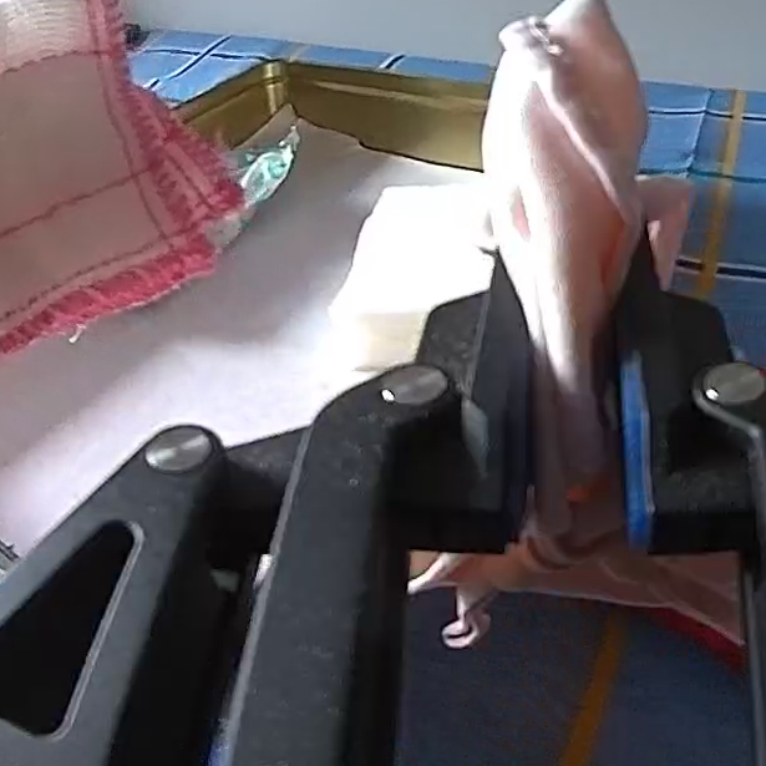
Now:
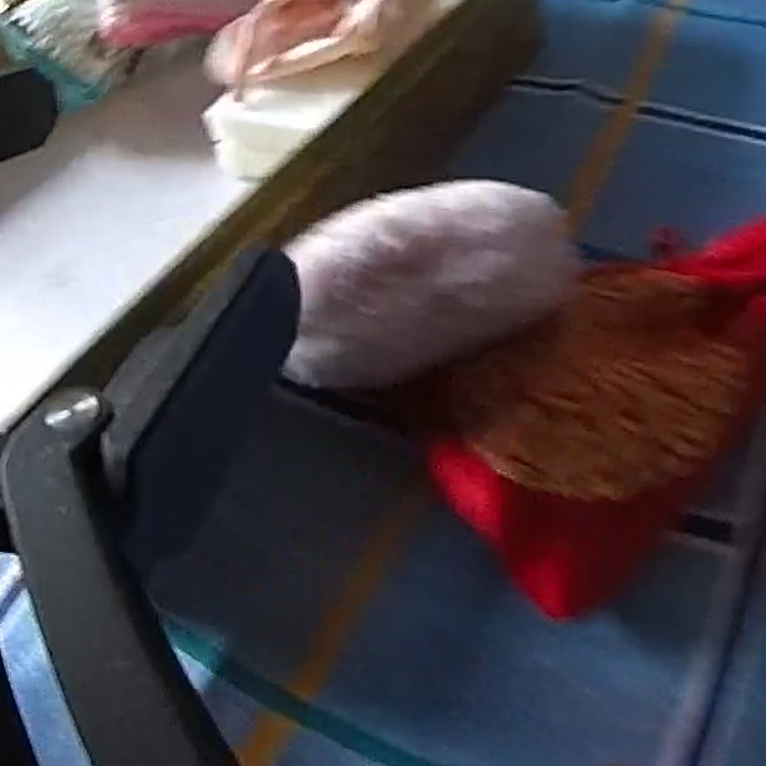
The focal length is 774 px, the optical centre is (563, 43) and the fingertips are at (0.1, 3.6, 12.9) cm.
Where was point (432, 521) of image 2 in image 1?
[643, 644]
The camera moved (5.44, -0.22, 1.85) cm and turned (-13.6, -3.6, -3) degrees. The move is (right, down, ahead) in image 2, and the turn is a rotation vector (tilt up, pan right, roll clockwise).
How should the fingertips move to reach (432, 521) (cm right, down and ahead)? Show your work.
In image 1: (643, 644)
Lens distortion: too large to triangulate
Depth by eye ≈ 16.0 cm
Right of the camera ≈ -3.2 cm
Down from the camera ≈ 11.6 cm
Offset = (right, down, depth) - fingertips = (-3.2, 11.6, 16.0) - (0.1, 3.6, 12.9) = (-3.3, 8.0, 3.1) cm
Between the fingers? no
